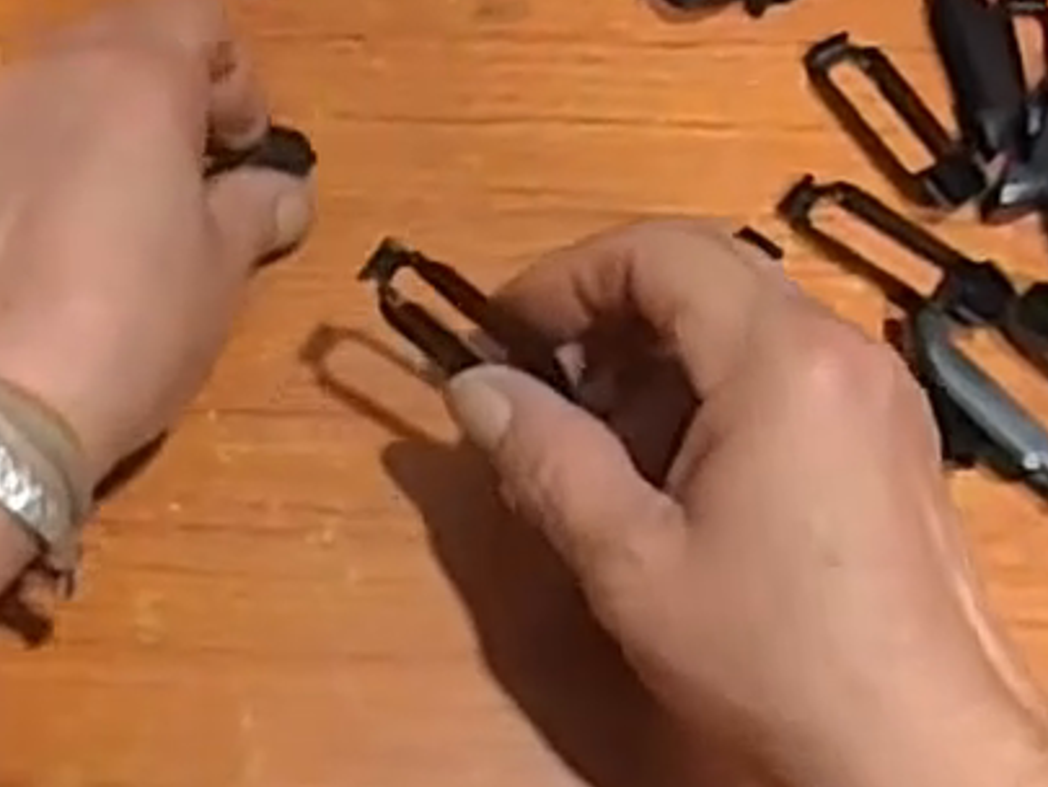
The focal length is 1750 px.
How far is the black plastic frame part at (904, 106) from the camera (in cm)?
45.1
